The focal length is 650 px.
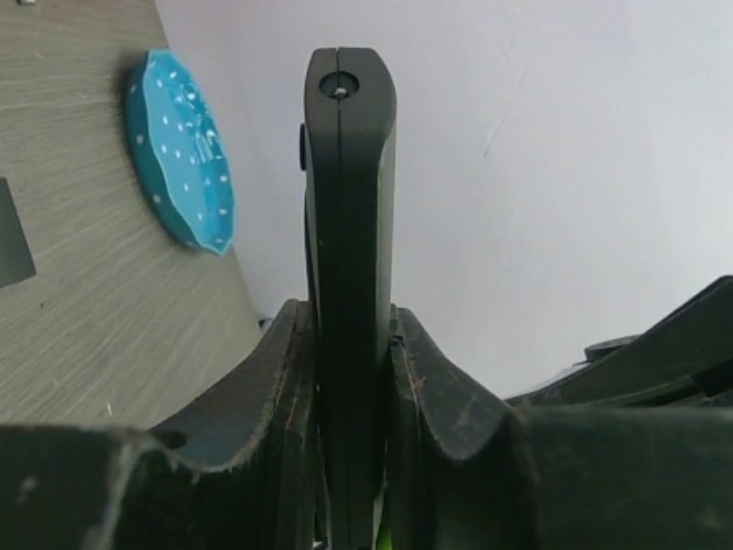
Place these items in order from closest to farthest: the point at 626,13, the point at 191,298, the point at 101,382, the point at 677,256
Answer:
1. the point at 101,382
2. the point at 191,298
3. the point at 626,13
4. the point at 677,256

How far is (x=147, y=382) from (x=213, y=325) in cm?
16.1

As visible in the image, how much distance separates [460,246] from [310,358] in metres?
0.69

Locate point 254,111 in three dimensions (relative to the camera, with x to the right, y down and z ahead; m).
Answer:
(-0.128, -0.188, 0.731)

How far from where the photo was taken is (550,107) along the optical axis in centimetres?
73.3

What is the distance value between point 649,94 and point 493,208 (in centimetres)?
21.9

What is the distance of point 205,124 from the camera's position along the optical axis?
67.5 cm

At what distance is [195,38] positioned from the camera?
70.8 cm

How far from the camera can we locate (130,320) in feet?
1.50

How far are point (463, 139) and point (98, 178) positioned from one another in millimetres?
426

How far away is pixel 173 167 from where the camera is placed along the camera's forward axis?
0.59 m

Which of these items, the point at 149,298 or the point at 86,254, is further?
the point at 149,298

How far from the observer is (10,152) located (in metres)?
0.36

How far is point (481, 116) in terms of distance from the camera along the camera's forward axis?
73.6 cm

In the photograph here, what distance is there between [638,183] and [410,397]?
749 millimetres

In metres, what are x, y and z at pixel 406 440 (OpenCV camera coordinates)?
(0.005, 0.020, 0.078)

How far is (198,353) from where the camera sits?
567mm

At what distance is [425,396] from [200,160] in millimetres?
626

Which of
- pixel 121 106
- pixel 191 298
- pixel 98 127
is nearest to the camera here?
pixel 98 127

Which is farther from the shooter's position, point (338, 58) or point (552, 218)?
point (552, 218)

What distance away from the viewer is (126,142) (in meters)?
0.52

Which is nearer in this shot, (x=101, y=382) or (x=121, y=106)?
(x=101, y=382)

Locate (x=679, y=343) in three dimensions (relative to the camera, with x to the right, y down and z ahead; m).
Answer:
(0.092, 0.020, 0.190)
